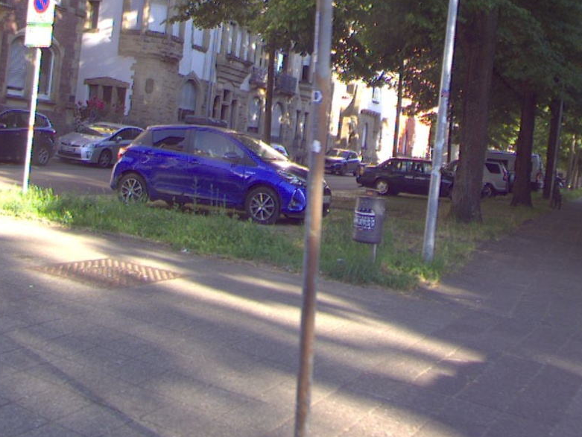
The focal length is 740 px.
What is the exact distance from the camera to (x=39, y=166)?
22.1 metres

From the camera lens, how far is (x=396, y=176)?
2675cm

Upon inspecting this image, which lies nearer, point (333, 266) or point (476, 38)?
point (333, 266)

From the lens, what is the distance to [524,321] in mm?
6741

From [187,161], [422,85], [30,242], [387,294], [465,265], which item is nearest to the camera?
[387,294]

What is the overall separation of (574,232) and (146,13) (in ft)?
74.3

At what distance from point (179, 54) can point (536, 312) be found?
29.0m

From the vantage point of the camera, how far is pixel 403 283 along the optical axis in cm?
749

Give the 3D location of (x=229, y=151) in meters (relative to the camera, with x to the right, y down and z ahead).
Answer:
(-1.01, -1.07, 12.15)

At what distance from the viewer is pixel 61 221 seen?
32.5 ft

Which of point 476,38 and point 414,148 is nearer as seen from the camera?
point 476,38

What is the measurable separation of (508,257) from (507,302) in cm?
337

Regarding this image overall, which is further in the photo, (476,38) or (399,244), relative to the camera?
(476,38)

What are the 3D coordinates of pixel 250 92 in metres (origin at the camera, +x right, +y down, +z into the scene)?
(-2.37, -6.94, 41.75)

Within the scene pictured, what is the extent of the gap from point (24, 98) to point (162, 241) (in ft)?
63.3

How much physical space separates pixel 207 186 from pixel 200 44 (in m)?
25.7

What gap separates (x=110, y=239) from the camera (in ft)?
29.9

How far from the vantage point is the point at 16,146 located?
68.7ft

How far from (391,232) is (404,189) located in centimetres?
1586

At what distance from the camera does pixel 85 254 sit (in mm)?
7837

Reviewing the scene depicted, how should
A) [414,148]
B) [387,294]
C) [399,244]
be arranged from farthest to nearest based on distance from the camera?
1. [414,148]
2. [399,244]
3. [387,294]

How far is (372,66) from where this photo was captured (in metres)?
25.1

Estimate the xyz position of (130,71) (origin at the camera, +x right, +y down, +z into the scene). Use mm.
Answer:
(-7378, -6475, 33408)
